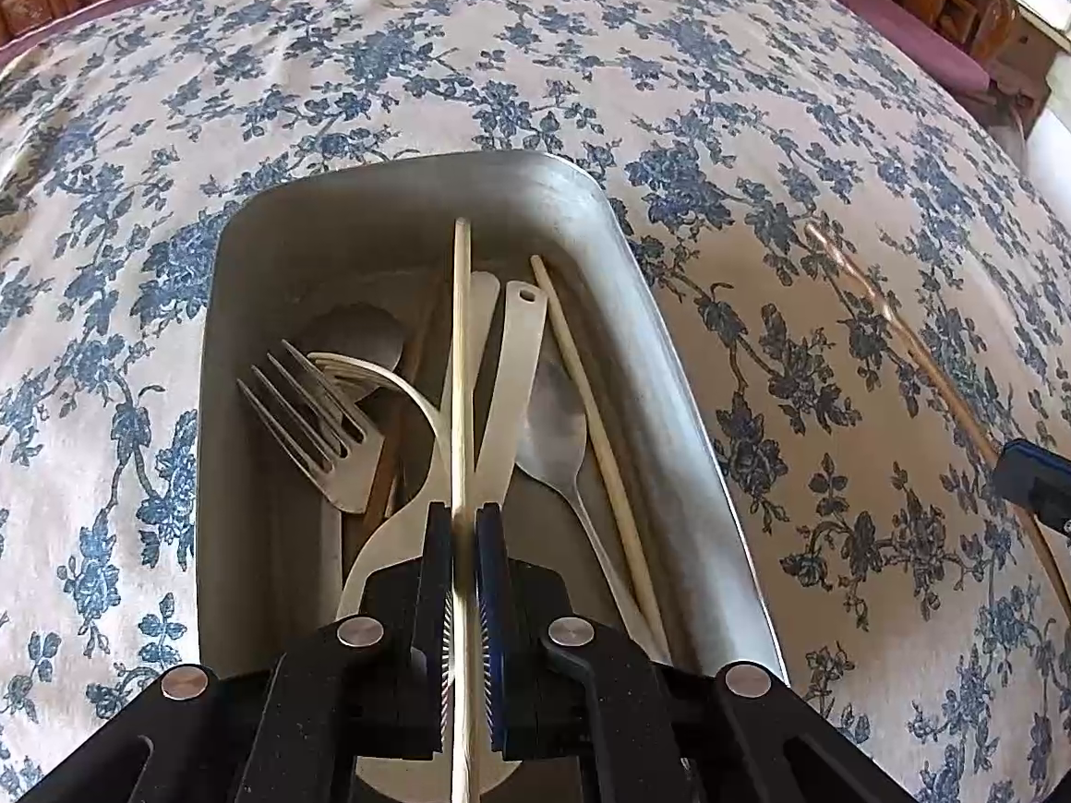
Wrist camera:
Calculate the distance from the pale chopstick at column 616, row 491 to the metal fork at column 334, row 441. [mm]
Around 89 millimetres.
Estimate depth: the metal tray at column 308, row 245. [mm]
It's roughly 194 millimetres from the lens.
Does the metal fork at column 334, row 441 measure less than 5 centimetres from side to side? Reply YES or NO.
YES
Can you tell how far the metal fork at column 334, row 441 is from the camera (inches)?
About 6.8 inches.
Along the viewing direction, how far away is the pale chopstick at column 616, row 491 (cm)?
About 17.1 centimetres.
